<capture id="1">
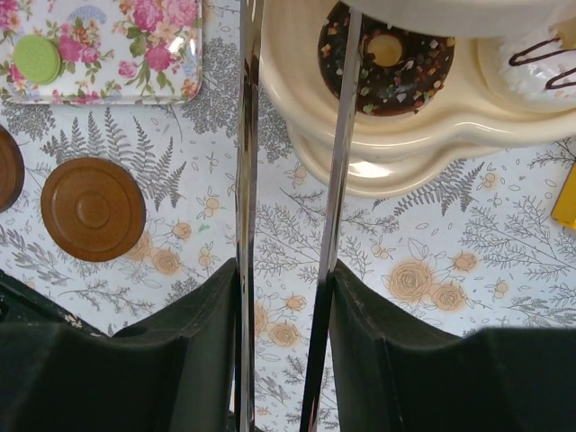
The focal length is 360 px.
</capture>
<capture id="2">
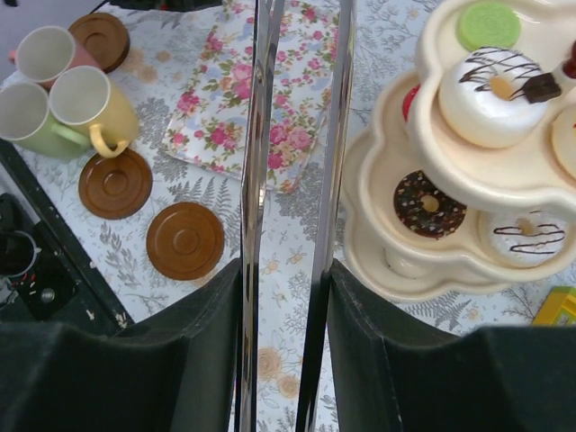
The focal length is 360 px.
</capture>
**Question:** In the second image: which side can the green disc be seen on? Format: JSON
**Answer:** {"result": "right"}

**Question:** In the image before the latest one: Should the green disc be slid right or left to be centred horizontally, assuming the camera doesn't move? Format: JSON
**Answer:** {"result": "right"}

